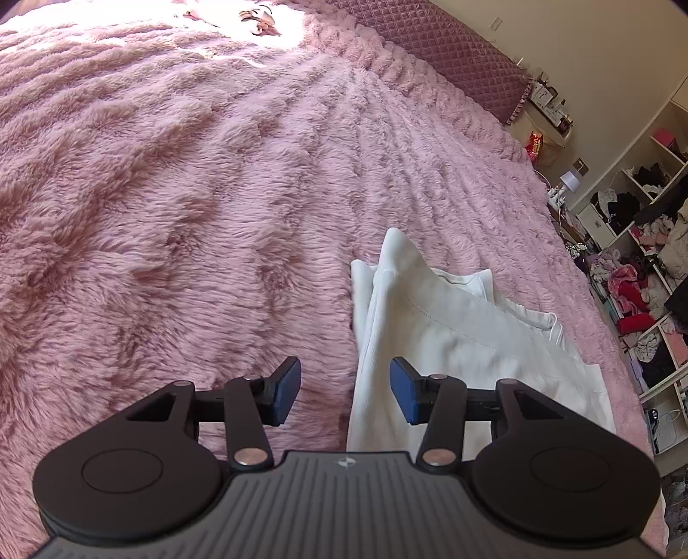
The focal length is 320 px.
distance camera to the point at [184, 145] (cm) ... 25
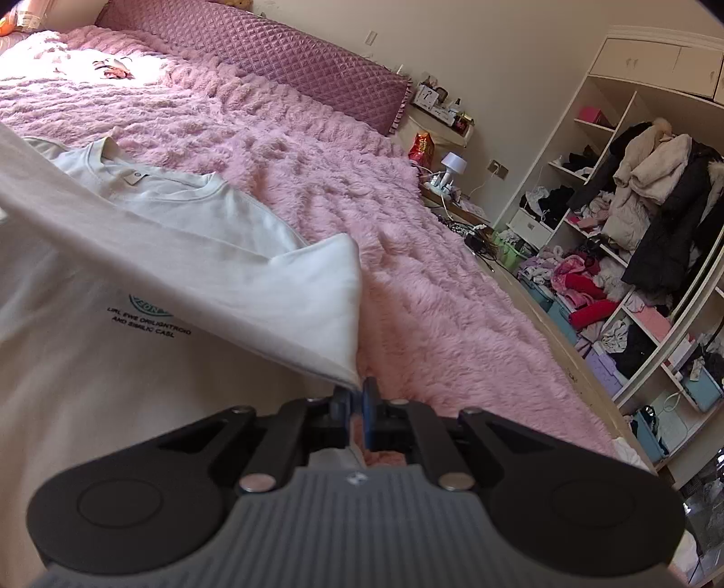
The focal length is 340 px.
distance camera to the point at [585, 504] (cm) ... 4
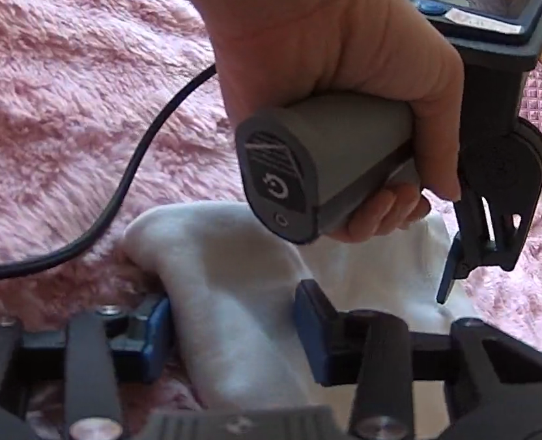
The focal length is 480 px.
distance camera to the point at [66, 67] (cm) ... 19
